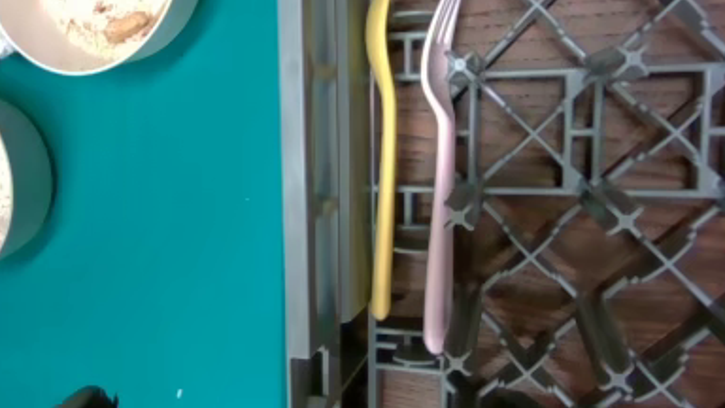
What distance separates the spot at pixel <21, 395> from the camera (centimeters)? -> 38.5cm.
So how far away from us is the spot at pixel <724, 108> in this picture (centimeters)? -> 26.6cm.
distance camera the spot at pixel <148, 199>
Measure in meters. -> 0.341m.
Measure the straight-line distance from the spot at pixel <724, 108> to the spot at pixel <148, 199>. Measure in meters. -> 0.283m.
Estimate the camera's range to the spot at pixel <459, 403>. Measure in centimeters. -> 29.2cm.
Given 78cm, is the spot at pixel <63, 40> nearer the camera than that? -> Yes.
